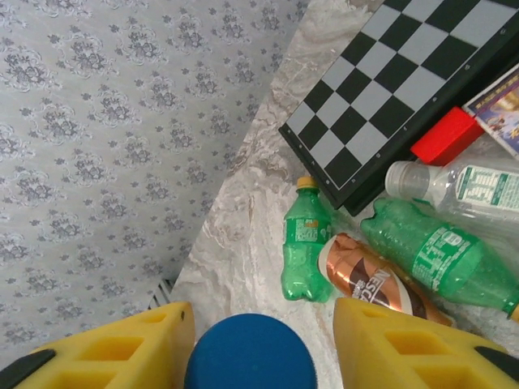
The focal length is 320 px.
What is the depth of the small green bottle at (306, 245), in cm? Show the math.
Actual span ≈ 15.6 cm
Endpoints: (306, 177), (306, 300)
Span in the image = 300 − 177 = 123 px
Distance = focal length × actual span / span in the image = 320 × 15.6 / 123 = 40.6 cm
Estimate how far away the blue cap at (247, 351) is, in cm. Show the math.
Actual span ≈ 2.7 cm
Endpoints: (193, 351), (308, 351)
Span in the image = 308 − 193 = 115 px
Distance = focal length × actual span / span in the image = 320 × 2.7 / 115 = 7.5 cm
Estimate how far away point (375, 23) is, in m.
0.412
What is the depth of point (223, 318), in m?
0.533
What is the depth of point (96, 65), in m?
0.499
